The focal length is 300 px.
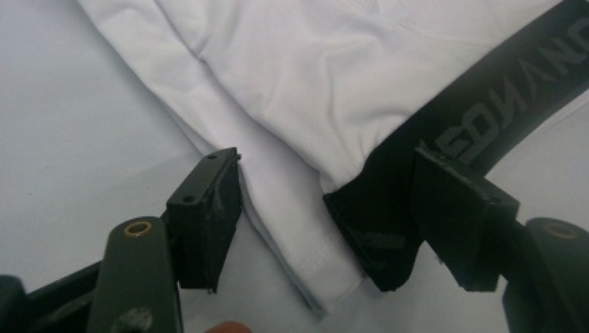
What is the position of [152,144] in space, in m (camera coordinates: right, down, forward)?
(-0.051, -0.008, 0.108)

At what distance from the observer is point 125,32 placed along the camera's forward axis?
10.5cm

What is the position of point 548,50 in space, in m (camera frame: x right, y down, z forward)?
(0.114, -0.052, 0.135)

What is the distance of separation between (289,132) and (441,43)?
0.08 m

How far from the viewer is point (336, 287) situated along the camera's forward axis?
0.09 m

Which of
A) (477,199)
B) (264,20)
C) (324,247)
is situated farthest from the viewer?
(264,20)

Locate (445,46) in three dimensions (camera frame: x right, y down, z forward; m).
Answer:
(0.064, -0.051, 0.127)

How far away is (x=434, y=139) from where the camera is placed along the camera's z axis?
0.331ft

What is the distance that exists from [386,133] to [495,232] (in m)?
0.05

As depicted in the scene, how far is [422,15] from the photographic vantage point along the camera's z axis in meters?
0.13

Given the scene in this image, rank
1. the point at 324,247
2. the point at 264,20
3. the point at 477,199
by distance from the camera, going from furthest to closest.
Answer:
the point at 264,20, the point at 324,247, the point at 477,199

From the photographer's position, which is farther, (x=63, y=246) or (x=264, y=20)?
(x=264, y=20)

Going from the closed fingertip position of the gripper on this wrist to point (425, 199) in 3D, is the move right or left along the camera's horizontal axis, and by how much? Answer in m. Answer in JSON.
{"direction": "right", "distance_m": 0.027}

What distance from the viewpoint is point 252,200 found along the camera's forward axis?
0.308 ft

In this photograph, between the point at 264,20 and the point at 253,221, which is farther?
the point at 264,20

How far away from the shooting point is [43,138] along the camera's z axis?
0.10 meters

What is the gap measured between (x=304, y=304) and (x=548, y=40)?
0.16 m

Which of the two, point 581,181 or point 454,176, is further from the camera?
point 581,181

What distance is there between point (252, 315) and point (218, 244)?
0.114 ft

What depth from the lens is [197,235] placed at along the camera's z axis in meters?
0.07

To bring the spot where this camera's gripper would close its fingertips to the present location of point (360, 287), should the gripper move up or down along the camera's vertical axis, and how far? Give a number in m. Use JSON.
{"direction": "down", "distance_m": 0.037}

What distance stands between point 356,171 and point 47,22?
0.13 metres

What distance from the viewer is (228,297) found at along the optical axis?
3.80 inches

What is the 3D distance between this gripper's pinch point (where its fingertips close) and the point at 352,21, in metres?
0.06

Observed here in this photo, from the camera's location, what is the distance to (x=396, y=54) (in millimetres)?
120

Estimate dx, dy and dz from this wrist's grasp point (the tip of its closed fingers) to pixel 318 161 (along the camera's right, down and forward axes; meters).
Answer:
(-0.002, -0.004, -0.017)

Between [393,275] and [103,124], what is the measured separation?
0.362ft
